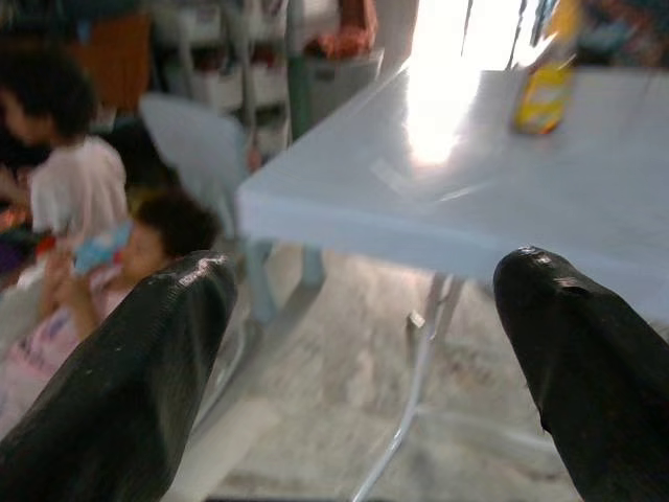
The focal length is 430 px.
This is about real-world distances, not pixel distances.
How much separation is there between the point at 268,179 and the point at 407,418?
0.71 meters

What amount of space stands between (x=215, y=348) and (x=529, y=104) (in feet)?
1.85

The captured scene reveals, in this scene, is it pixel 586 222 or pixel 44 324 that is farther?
pixel 44 324

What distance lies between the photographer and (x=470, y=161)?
46.8 centimetres

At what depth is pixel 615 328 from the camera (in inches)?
2.59

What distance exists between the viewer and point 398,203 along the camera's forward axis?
39.0 centimetres

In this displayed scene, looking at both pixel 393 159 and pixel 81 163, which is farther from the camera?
pixel 81 163

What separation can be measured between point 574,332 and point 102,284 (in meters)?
1.03

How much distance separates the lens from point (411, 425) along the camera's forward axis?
0.98 m

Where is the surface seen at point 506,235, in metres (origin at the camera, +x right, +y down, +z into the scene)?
(0.137, -0.011, 0.344)

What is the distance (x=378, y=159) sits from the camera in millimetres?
474

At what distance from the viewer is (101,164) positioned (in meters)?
1.09

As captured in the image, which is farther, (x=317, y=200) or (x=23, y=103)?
(x=23, y=103)

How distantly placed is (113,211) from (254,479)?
761 mm

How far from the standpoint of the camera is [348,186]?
42.0 centimetres

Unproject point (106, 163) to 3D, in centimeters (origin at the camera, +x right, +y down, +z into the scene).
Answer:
(-59.6, -22.1, 109.6)

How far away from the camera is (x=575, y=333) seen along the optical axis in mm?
70

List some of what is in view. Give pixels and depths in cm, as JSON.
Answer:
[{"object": "bottle", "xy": [543, 88], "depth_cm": 52.5}]
